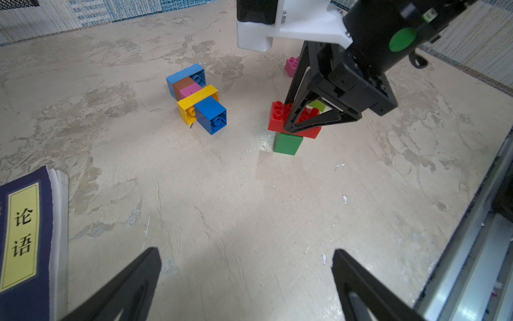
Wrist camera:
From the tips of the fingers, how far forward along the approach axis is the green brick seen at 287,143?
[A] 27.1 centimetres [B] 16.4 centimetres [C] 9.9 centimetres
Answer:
[B]
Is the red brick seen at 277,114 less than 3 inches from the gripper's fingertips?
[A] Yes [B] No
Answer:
[B]
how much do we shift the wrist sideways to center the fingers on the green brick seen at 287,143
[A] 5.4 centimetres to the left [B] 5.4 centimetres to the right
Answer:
[B]
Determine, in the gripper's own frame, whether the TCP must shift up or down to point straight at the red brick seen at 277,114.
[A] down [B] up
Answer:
[B]
